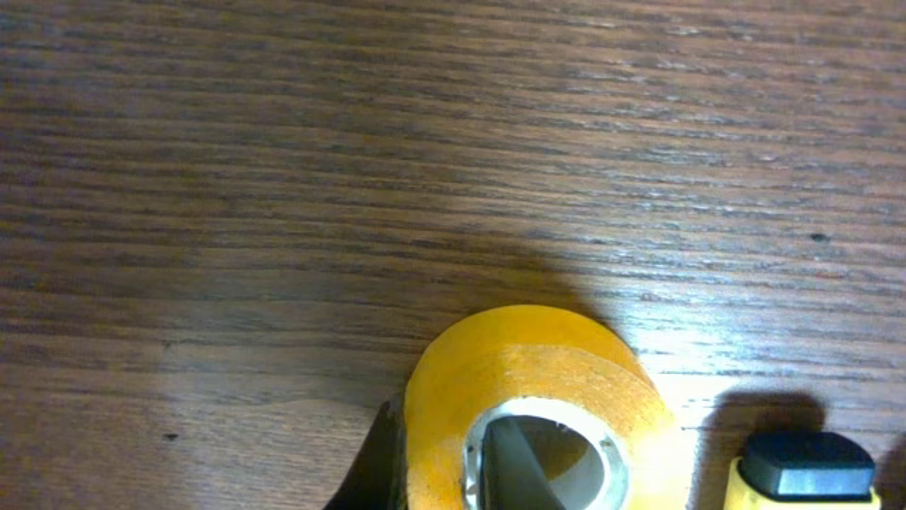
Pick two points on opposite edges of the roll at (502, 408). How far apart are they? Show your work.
Physical span ≈ 4.8 cm
Edges: (405, 408), (667, 408)
Apparent span = 667 − 405 = 262 px
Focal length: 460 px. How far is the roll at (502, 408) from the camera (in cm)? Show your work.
Distance from the camera = focal length × physical span ÷ apparent span = 460 × 4.8 ÷ 262 = 8.4 cm
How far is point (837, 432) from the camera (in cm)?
10.0
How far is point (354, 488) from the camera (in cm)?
6.0
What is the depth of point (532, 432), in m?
0.097
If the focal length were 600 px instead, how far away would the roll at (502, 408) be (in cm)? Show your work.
Distance from the camera = focal length × physical span ÷ apparent span = 600 × 4.8 ÷ 262 = 11.0 cm
